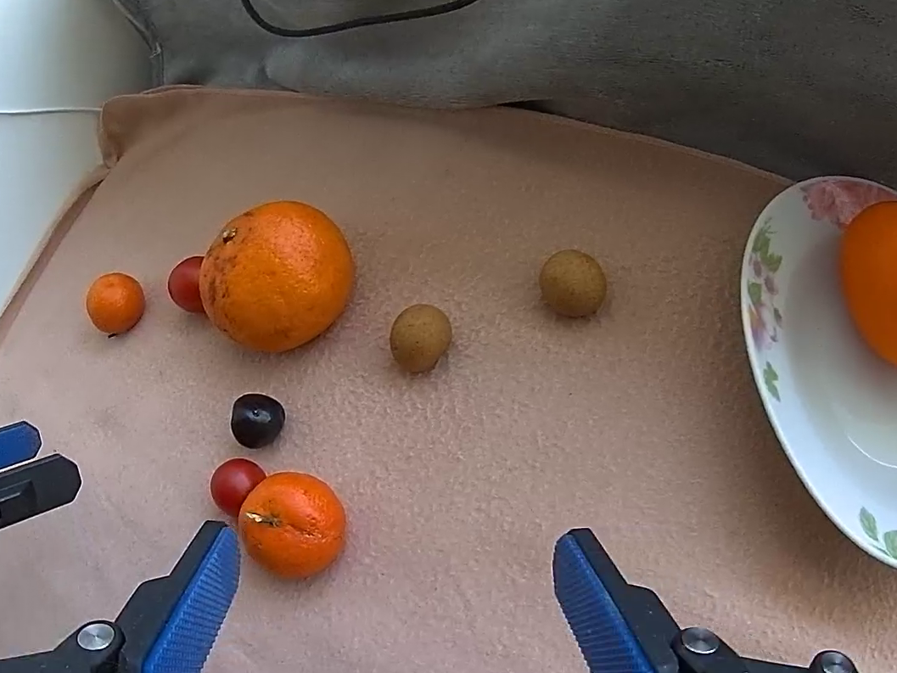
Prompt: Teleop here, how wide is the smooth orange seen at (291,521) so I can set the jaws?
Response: 4 cm

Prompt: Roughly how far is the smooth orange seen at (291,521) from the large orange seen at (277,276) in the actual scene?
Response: 10 cm

